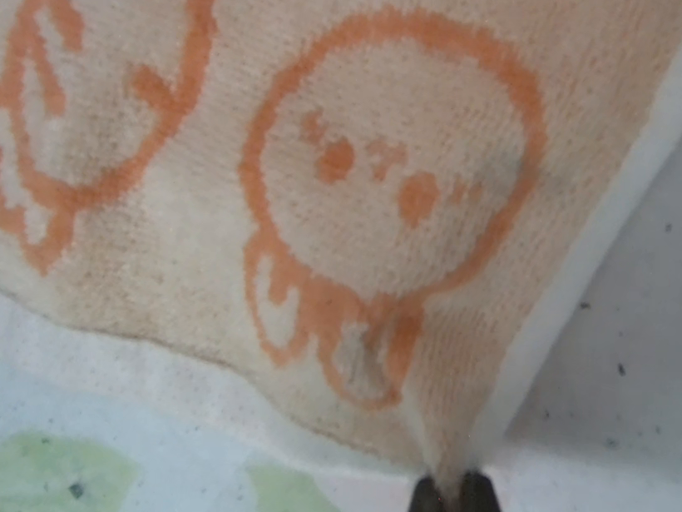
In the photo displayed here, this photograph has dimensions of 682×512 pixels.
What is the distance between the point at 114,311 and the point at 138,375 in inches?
0.53

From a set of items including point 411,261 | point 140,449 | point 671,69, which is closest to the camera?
point 671,69

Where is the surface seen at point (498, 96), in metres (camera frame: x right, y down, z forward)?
(0.026, -0.024, 0.086)

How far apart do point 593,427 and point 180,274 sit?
0.08 meters

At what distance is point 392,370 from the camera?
107mm

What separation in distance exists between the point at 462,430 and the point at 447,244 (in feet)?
0.11

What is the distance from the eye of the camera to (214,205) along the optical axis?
106mm

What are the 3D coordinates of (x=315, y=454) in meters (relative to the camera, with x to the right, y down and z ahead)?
(-0.004, 0.036, 0.119)

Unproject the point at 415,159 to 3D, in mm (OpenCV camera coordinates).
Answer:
(13, -15, 93)

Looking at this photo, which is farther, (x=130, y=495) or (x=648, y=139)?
(x=130, y=495)

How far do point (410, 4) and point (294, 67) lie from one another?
0.072 feet

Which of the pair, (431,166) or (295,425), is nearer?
(431,166)

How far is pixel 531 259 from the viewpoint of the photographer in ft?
0.31

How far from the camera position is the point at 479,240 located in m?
0.09

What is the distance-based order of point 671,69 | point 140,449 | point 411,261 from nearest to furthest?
point 671,69, point 411,261, point 140,449

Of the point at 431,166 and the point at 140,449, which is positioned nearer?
the point at 431,166

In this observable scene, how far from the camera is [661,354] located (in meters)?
0.10

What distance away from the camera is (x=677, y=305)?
0.301ft

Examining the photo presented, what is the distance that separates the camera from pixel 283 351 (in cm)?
11.3

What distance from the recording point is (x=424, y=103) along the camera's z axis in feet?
0.29

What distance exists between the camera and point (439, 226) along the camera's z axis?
0.10 meters

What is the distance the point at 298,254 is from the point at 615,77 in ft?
0.20

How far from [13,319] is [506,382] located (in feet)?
0.32
